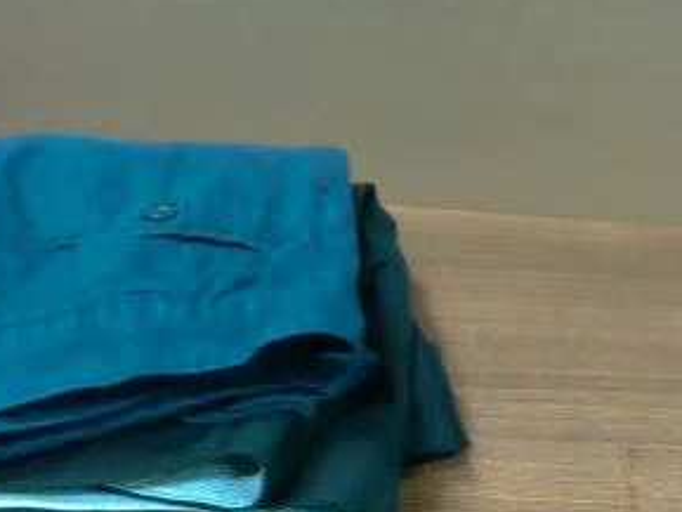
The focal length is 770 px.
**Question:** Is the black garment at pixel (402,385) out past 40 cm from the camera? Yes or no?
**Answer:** no

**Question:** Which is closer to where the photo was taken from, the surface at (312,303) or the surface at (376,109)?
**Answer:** surface at (312,303)

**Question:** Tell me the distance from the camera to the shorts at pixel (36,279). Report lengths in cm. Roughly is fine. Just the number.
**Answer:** 33

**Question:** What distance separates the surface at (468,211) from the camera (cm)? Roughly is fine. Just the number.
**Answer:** 62

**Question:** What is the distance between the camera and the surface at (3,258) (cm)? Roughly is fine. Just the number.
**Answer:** 34

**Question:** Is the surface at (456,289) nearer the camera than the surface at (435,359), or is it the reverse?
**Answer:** surface at (435,359)

